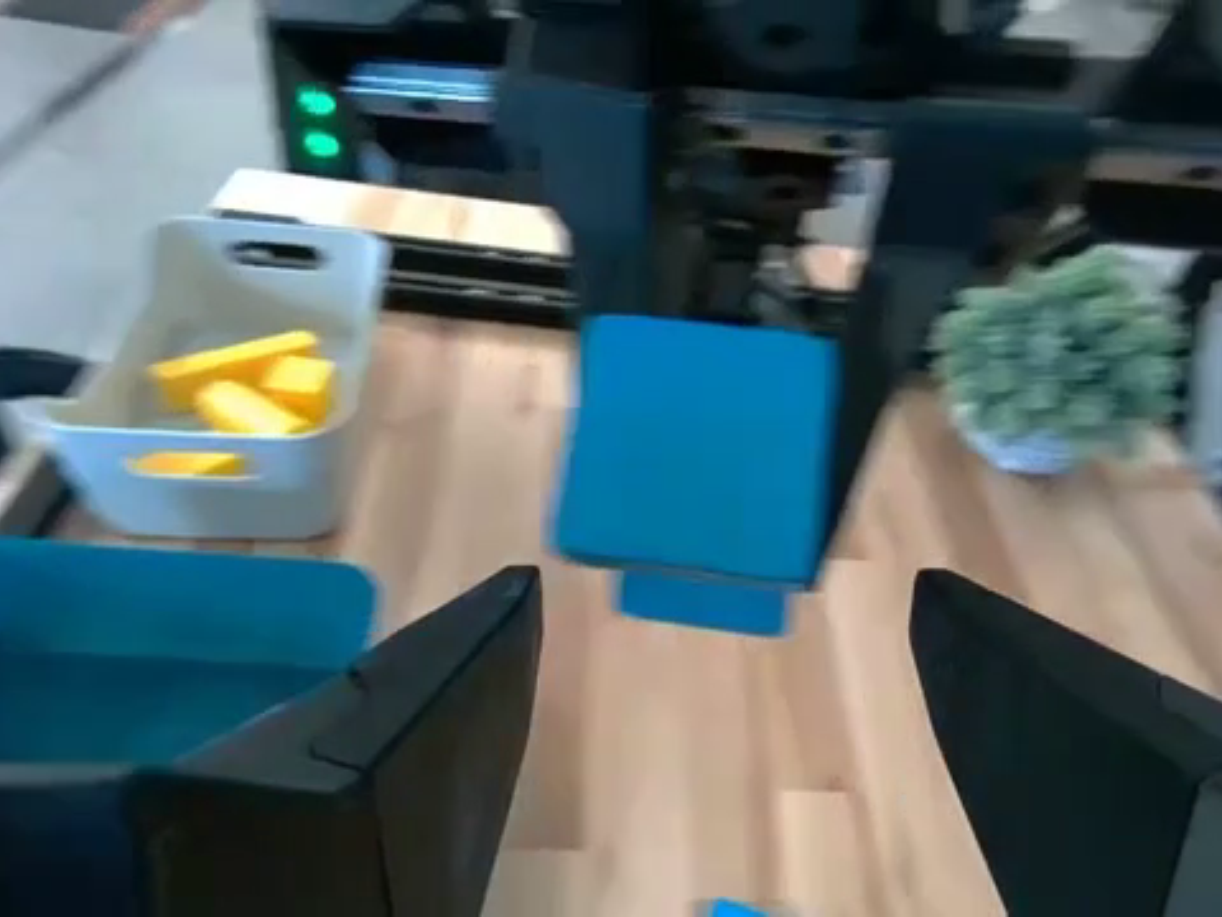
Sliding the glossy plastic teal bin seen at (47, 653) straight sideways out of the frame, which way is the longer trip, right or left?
Right
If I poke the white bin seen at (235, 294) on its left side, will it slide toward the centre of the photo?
Yes
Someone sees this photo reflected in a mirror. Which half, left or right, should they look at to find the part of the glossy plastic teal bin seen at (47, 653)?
Right
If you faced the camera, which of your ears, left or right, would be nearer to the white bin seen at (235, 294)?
Right
